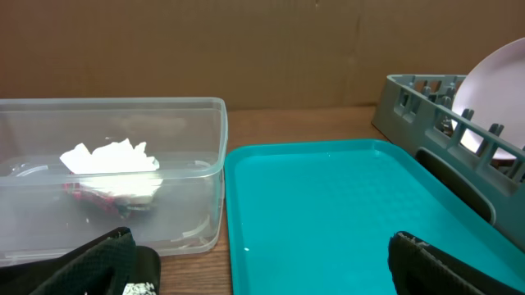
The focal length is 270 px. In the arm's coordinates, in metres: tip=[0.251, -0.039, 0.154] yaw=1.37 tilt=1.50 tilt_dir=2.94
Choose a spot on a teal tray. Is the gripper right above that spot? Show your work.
Teal tray: pixel (325, 196)
Where the gripper would land: below the picture
Gap right in the picture ≈ 0.091 m
Gap up in the picture ≈ 0.218 m
Picture right, in the arm's axes = (cos(yaw), sin(yaw)) = (cos(1.37), sin(1.37)) = (0.199, 0.980)
Picture up, in the arm's axes = (-sin(yaw), cos(yaw)) = (-0.980, 0.199)
Move = gap right × picture right + gap up × picture up = 0.091 × (0.199, 0.980) + 0.218 × (-0.980, 0.199) = (-0.196, 0.133) m
Target = tip + move = (0.251, -0.039) + (-0.196, 0.133) = (0.055, 0.094) m
Distance to move = √((-0.196)² + 0.133²) = 0.237 m
Lined up (within 0.02 m)? 0.237 ≥ 0.02, so no
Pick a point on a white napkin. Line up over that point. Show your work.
White napkin: pixel (116, 158)
Where the gripper would land: below the picture
Gap right in the picture ≈ -0.177 m
Gap up in the picture ≈ 0.210 m
Picture right, in the arm's axes = (cos(yaw), sin(yaw)) = (cos(1.37), sin(1.37)) = (0.199, 0.980)
Picture up, in the arm's axes = (-sin(yaw), cos(yaw)) = (-0.980, 0.199)
Move = gap right × picture right + gap up × picture up = -0.177 × (0.199, 0.980) + 0.210 × (-0.980, 0.199) = (-0.241, -0.132) m
Target = tip + move = (0.251, -0.039) + (-0.241, -0.132) = (0.010, -0.171) m
Distance to move = √((-0.241)² + (-0.132)²) = 0.275 m
Lined up already (within 0.02 m)? 0.275 ≥ 0.02, so no
